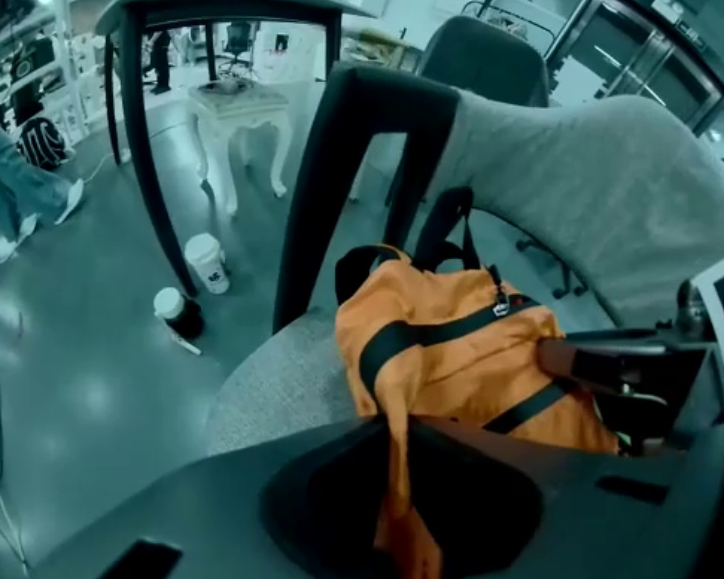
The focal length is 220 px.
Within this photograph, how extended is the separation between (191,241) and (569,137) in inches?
29.15

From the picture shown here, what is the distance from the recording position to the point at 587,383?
9.8 centimetres

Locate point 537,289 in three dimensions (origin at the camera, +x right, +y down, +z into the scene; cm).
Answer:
(100.3, -1.4, 107.5)

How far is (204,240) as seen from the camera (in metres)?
0.521

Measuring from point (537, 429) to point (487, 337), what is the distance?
3.14 inches

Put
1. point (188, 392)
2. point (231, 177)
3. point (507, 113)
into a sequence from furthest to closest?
1. point (231, 177)
2. point (188, 392)
3. point (507, 113)

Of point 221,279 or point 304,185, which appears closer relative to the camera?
point 304,185

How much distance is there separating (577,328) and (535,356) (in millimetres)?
1477

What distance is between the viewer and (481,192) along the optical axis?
22.9 cm

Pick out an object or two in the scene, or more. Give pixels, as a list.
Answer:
- bag (467, 357)
- grey seat (273, 380)

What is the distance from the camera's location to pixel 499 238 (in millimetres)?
1224

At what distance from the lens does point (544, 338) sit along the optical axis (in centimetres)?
14.5

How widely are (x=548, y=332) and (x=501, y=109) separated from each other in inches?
7.99

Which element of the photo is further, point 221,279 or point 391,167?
point 391,167

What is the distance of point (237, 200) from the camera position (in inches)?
34.93

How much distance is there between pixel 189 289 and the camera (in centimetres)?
60.3

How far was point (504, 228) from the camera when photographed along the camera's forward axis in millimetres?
1314

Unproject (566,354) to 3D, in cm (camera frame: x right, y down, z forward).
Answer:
(14.1, 4.4, 11.5)
